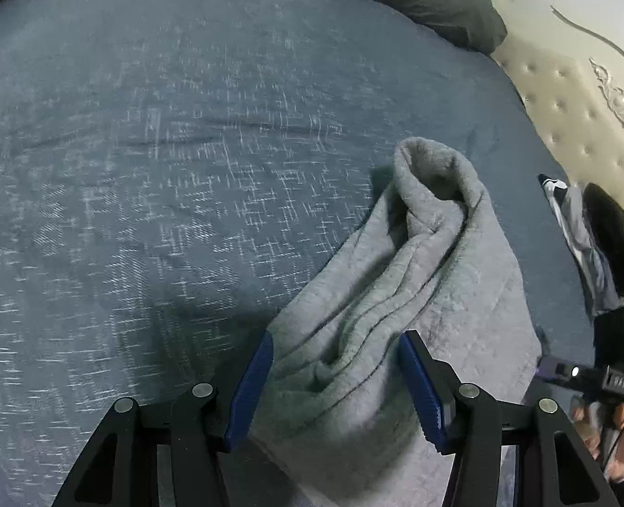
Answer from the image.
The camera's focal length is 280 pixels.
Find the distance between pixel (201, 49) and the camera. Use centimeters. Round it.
22 centimeters
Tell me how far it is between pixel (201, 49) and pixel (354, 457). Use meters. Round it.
0.35 meters
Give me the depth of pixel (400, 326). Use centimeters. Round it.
13 centimeters
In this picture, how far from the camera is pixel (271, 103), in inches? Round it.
9 inches
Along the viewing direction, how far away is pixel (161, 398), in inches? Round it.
5 inches
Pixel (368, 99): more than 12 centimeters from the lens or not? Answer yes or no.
yes
